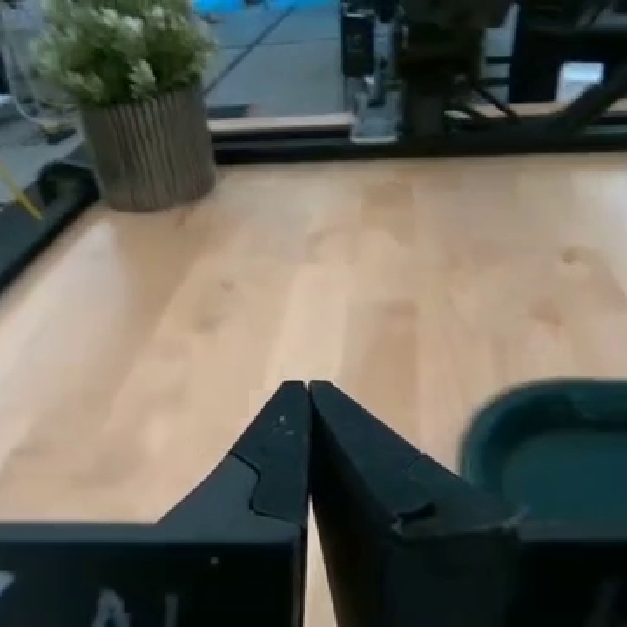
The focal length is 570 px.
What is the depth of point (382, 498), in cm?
6.3
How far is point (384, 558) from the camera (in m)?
0.06
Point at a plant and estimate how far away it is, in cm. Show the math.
Location: (119, 49)
Endpoints: (33, 53), (209, 53)
Span in the image = 209 − 33 = 176 px
Real span ≈ 16.4 cm
Distance = focal length × real span / span in the image = 570 × 16.4 / 176 = 53.1 cm
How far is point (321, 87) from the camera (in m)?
3.76
